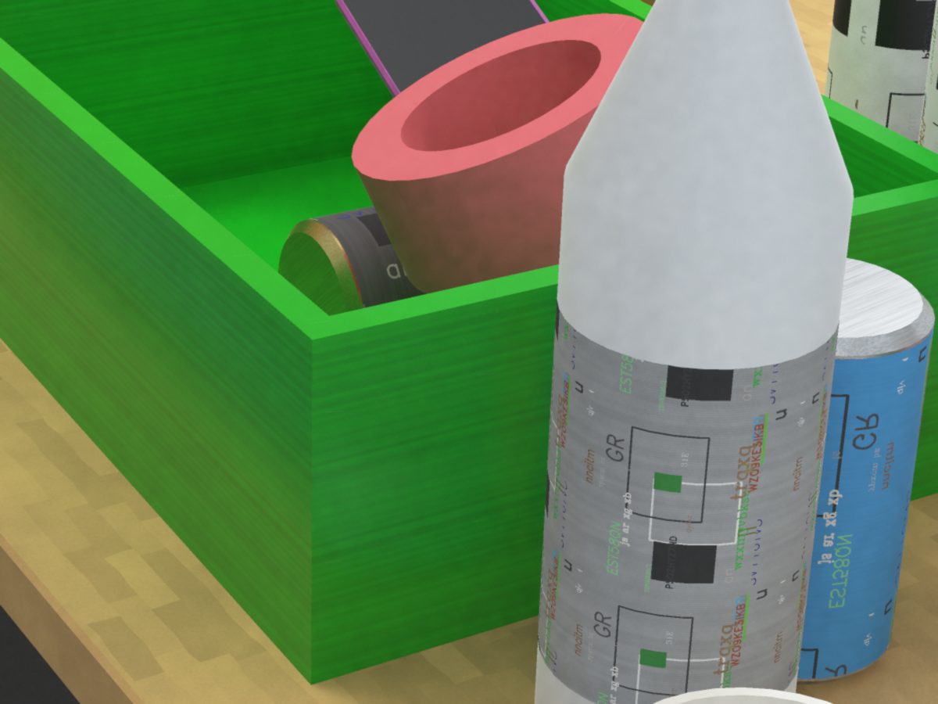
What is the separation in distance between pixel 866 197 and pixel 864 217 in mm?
13

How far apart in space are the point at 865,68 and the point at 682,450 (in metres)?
0.45

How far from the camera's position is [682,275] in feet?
1.93

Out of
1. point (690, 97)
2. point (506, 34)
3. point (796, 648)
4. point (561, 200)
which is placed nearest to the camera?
point (690, 97)

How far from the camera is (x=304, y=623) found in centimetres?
72.3

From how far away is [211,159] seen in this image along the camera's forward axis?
1.07 m

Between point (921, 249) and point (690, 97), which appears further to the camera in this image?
point (921, 249)

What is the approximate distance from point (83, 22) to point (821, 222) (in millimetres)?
496

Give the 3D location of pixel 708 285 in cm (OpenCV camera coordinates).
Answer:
(6.0, -1.7, 59.0)

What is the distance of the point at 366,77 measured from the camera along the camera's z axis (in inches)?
42.98

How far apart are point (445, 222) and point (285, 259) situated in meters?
0.12

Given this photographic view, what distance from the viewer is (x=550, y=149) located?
30.34 inches

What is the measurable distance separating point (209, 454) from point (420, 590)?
0.09m

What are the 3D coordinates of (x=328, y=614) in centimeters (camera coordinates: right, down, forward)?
(-4.3, 8.1, 72.0)

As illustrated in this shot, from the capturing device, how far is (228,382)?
735 millimetres

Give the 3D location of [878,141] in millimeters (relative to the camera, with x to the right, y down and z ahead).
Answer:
(144, -74, 826)

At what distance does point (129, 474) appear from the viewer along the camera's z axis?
833 mm

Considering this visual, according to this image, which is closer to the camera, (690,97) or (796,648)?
(690,97)

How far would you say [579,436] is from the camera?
62.8cm

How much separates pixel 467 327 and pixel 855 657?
0.16m

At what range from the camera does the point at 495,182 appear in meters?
0.77

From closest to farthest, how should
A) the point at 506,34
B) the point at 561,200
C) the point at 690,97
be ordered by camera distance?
the point at 690,97 < the point at 561,200 < the point at 506,34
